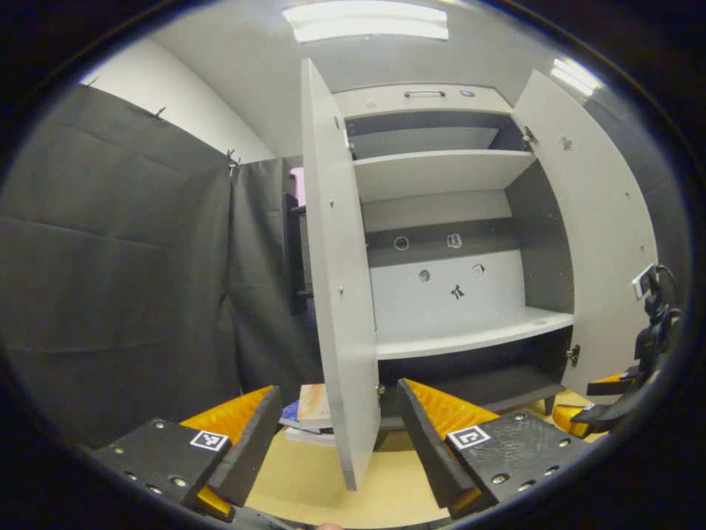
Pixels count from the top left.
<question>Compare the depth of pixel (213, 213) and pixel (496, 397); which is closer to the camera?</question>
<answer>That's pixel (496, 397).</answer>
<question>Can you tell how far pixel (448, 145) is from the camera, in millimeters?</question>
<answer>I'd estimate 637 millimetres.</answer>
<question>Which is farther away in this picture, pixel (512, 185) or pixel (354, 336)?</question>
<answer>Pixel (512, 185), by depth.</answer>
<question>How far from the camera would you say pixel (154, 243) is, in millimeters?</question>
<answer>Pixel (154, 243) sits about 617 millimetres away.</answer>
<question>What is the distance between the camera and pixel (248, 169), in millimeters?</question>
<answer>I'd estimate 1162 millimetres.</answer>
